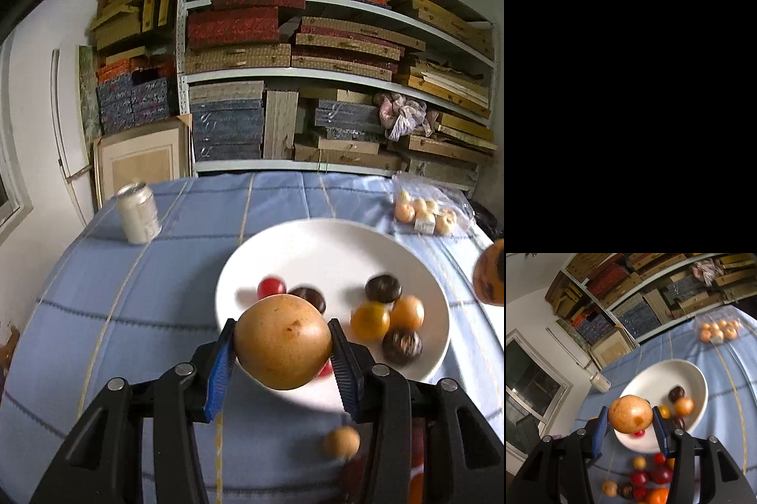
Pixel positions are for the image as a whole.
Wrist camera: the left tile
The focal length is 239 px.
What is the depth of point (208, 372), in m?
0.077
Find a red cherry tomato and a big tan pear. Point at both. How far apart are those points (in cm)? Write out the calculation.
Red cherry tomato: at (271, 287), depth ≈ 24.1 cm
Big tan pear: at (285, 341), depth ≈ 9.1 cm
Difference in the image plane ≈ 1.5 cm
Depth difference = 24.1 − 9.1 = 15.0 cm
Distance = √(difference in the image plane² + depth difference²) = √(1.5² + 15.0²) = 15.1 cm
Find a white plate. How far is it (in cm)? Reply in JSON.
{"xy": [321, 240], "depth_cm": 32.7}
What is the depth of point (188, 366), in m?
0.078
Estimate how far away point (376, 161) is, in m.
1.190
